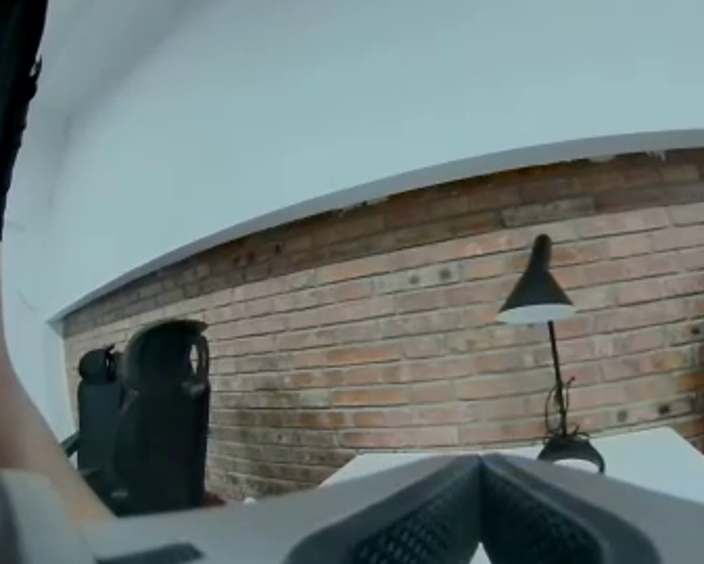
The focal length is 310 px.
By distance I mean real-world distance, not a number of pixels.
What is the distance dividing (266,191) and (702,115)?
113.7cm

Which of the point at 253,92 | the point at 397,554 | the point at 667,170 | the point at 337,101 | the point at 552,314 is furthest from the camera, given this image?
the point at 253,92

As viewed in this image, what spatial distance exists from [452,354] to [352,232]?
44.8 centimetres

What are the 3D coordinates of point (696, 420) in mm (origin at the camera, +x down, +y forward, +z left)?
(345, 404, -779)

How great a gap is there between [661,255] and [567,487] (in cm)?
80.3

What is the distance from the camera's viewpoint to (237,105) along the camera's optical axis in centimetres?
106.8

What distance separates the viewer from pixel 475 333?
2.385 ft

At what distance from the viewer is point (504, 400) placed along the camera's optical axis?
0.672 meters

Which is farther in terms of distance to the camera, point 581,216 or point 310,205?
point 310,205

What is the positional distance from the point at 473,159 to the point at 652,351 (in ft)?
2.073

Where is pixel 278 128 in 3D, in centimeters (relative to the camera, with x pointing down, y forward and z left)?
(-44.7, 94.2, 23.6)

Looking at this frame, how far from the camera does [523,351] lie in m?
0.660

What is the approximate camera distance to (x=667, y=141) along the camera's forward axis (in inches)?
17.46

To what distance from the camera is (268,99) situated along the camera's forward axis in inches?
38.98

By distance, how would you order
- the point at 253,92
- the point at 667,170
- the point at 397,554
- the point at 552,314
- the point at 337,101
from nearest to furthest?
the point at 397,554
the point at 552,314
the point at 667,170
the point at 337,101
the point at 253,92

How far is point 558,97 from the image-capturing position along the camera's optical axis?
54.7cm

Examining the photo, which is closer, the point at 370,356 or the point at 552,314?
the point at 552,314

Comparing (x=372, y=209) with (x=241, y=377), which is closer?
(x=372, y=209)

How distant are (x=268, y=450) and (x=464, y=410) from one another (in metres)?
0.696

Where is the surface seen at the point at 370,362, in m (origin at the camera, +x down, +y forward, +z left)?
(0.220, 0.868, -0.045)

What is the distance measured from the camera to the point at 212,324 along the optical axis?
4.015ft

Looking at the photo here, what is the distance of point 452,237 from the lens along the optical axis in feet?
2.566

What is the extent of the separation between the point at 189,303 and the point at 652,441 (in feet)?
5.164
